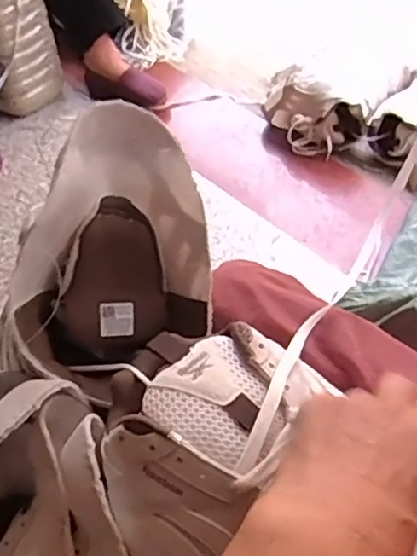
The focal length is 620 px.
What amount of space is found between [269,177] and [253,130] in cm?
16.3

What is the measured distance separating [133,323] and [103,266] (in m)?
0.051

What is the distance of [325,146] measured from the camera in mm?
1277

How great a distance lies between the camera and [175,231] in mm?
475

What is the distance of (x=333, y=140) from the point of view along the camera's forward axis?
1.265 meters

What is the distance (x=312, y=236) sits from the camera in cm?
111.4

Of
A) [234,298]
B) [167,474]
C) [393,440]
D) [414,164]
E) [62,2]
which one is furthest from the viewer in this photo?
[62,2]

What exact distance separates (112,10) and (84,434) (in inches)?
49.72

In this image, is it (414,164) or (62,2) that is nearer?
(414,164)

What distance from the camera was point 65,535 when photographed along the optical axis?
0.380 metres

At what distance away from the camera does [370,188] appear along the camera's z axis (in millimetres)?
1234

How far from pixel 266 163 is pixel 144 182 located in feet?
2.874

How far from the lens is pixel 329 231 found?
1131 millimetres

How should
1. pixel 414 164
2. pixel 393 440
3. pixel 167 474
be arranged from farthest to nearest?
pixel 414 164
pixel 167 474
pixel 393 440

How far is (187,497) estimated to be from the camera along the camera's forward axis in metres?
0.325

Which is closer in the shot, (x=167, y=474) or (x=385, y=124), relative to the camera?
(x=167, y=474)

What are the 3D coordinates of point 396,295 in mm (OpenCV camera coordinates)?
(247, 24, 816)

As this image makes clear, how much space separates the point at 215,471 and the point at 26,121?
127.7 centimetres

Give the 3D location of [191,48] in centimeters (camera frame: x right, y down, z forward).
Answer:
(-4.2, -58.0, 161.8)

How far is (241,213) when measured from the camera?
3.919 feet

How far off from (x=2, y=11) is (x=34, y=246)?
1052 millimetres

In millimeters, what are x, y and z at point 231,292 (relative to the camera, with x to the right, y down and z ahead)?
(18, 11, 474)
